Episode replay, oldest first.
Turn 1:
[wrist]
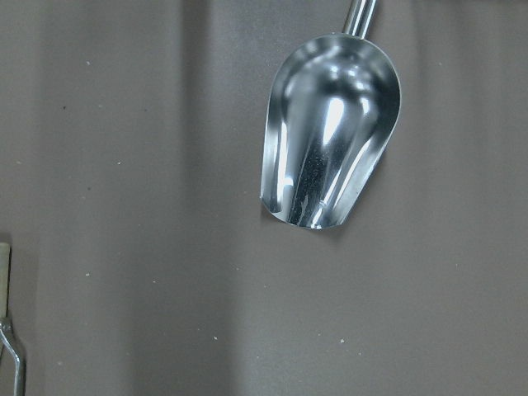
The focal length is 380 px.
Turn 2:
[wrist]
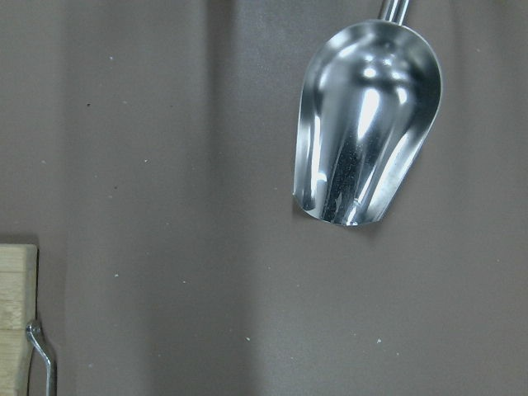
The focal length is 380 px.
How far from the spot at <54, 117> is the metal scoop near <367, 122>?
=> Approximately 25.5 cm.
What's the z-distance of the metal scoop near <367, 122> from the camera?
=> Approximately 28.3 cm.
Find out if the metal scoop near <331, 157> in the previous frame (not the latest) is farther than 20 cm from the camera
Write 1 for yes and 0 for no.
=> 1
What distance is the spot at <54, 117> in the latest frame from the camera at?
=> Approximately 32.0 cm.
